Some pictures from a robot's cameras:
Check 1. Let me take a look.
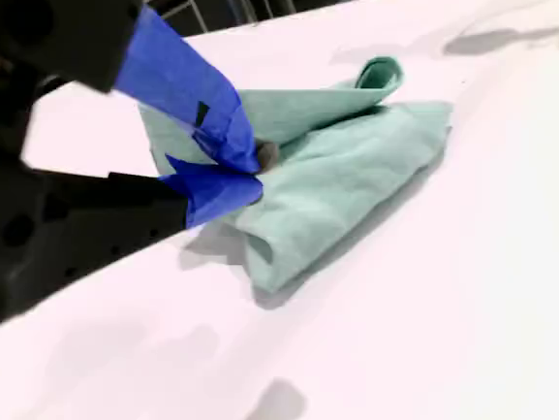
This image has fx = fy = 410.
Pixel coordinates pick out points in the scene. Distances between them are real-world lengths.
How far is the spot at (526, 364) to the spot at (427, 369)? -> About 28 mm.
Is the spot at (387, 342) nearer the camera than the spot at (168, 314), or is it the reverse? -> The spot at (387, 342) is closer to the camera.
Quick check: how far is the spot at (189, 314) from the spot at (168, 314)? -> Estimated: 12 mm.
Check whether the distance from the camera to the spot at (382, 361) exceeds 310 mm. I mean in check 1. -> No
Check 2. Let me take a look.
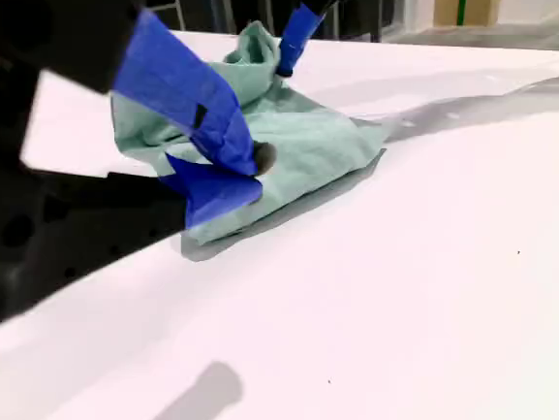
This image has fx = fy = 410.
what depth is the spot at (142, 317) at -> Close to 165 mm.
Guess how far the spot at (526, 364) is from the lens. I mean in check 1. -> It's about 127 mm away.
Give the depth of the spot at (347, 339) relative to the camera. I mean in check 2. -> 146 mm from the camera.
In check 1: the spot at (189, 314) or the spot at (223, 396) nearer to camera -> That would be the spot at (223, 396).
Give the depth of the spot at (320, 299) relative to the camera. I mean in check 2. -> It's about 163 mm away.
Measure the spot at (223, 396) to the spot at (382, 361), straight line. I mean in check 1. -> Close to 59 mm.
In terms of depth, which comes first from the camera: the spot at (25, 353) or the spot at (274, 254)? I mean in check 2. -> the spot at (25, 353)
